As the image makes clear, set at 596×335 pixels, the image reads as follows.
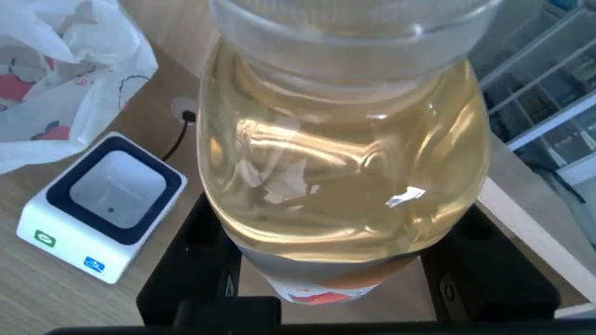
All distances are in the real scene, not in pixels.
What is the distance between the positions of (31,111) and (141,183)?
106mm

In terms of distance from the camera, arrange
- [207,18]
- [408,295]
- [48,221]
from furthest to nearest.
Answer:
1. [408,295]
2. [207,18]
3. [48,221]

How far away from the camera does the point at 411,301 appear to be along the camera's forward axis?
1.829 feet

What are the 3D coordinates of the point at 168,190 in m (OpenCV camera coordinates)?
(-0.139, 0.027, 0.328)

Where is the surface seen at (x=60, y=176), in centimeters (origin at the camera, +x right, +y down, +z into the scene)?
(-20.9, 1.0, 26.8)

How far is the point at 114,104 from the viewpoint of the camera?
309 mm

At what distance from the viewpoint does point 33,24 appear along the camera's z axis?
1.018 ft

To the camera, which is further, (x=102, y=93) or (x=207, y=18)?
(x=207, y=18)

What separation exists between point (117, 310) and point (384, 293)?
1.365ft

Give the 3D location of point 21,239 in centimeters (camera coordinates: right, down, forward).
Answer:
(-24.8, 6.7, 27.3)

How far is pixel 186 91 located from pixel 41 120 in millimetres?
277

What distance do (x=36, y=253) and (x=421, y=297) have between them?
0.588m

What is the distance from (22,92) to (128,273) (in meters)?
0.214

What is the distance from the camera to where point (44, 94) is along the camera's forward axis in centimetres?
27.8

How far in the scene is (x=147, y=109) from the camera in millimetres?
427

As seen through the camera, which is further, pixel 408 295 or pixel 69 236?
pixel 408 295

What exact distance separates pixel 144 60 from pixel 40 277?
0.778ft

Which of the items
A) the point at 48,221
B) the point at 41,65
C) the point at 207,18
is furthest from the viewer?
the point at 207,18

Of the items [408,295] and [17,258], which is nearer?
[17,258]

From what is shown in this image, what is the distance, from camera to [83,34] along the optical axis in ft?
1.046

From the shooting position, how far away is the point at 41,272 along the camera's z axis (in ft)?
0.882

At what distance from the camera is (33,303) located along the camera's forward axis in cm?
25.5

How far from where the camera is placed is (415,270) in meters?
0.608
